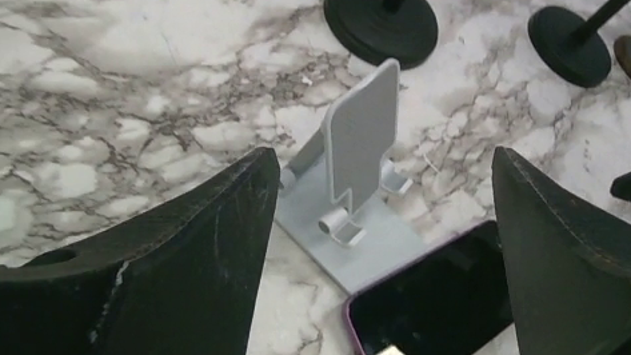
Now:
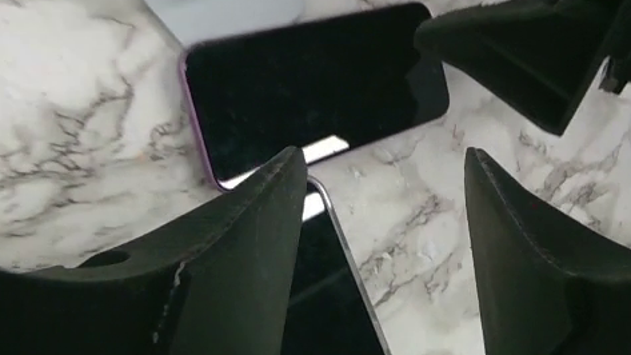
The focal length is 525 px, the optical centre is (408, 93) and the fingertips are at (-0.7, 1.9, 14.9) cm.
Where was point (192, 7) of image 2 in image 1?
[354, 264]
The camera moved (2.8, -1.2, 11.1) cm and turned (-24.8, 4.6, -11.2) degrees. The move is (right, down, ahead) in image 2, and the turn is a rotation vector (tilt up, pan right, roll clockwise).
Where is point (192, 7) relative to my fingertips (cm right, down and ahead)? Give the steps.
Same point in image 1: (354, 264)
Lens distortion: small
Corrected for the turn = (354, 264) rotated by (24.8, -4.6, 11.2) degrees = (304, 15)
Parallax in x = 304 − 192 = 112 px
Pixels from centre = 304 − 408 = -104 px
Depth = (focal length × move right − pixels from centre × move ahead) ÷ parallax = (525 × 2.8 − (-104) × 11.1) ÷ 112 = (1470 − (-1154.4)) ÷ 112 = 2624.4 ÷ 112 = 23.4 cm
Right of the camera = (x − centre x) × depth ÷ focal length = (192 − 408) × 23.4 ÷ 525 = -9.6 cm
Down from the camera = (y − centre y) × depth ÷ focal length = (7 − 93) × 23.4 ÷ 525 = -3.8 cm
From the fingertips = (right, down, depth) − fingertips = (-9.6, -3.8, 23.4) − (-0.7, 1.9, 14.9) = (-8.9, -5.7, 8.5) cm
Would the fingertips close on that exact spot? no
